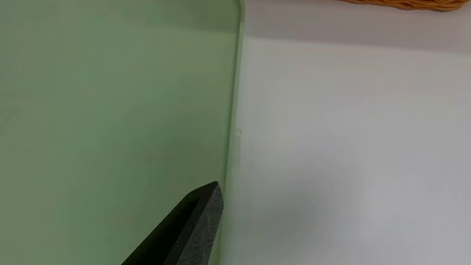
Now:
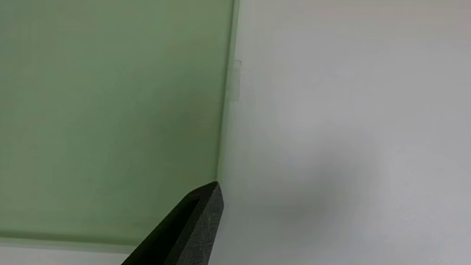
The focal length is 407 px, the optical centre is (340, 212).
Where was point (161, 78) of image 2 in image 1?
[169, 146]
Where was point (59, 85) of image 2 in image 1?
[77, 155]
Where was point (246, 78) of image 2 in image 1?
[246, 144]
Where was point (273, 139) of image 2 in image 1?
[271, 198]
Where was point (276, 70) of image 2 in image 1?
[272, 136]
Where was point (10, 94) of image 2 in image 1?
[33, 164]
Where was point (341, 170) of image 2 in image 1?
[333, 226]
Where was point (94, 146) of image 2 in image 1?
[108, 210]
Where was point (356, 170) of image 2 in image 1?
[346, 225]
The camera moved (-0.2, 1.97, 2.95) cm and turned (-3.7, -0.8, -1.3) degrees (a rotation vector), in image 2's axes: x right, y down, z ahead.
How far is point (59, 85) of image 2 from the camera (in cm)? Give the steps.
Match in image 1: (77, 155)
Lens distortion: small
Without the rotation = (77, 155) rotated by (3.7, 0.8, 1.3) degrees = (84, 123)
Shift in y = 123 − 85 = 38 px
Pixels from centre = 123 − 212 = -89 px
Depth = (focal length × move down − pixels from centre × move ahead) ÷ shift = (407 × 1.97 − (-89) × 2.95) ÷ 38 = (801.79 − (-262.55)) ÷ 38 = 1064.34 ÷ 38 = 28.0 cm
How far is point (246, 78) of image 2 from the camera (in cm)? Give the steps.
Match in image 1: (246, 144)
Lens distortion: small
Without the rotation = (246, 144) rotated by (3.7, 0.8, 1.3) degrees = (253, 115)
Shift in y = 115 − 78 = 37 px
Pixels from centre = 115 − 212 = -97 px
Depth = (focal length × move down − pixels from centre × move ahead) ÷ shift = (407 × 1.97 − (-97) × 2.95) ÷ 37 = (801.79 − (-286.15)) ÷ 37 = 1087.94 ÷ 37 = 29.4 cm
